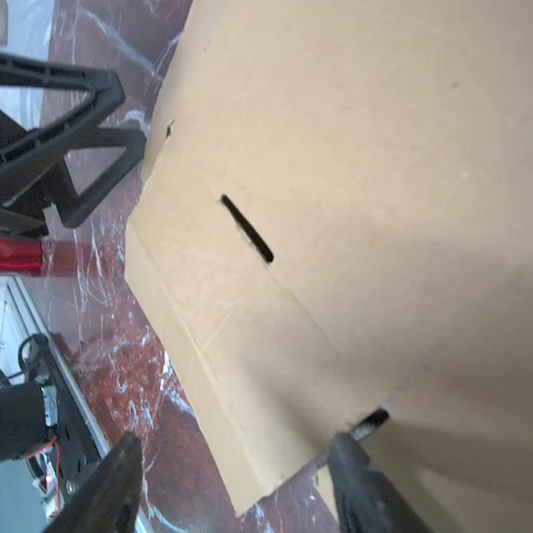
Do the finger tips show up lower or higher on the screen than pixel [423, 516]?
higher

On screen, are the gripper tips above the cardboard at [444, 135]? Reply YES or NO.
NO

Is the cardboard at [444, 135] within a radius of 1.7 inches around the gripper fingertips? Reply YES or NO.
NO

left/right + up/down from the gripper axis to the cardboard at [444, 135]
2.3 inches to the right / 3.0 inches up

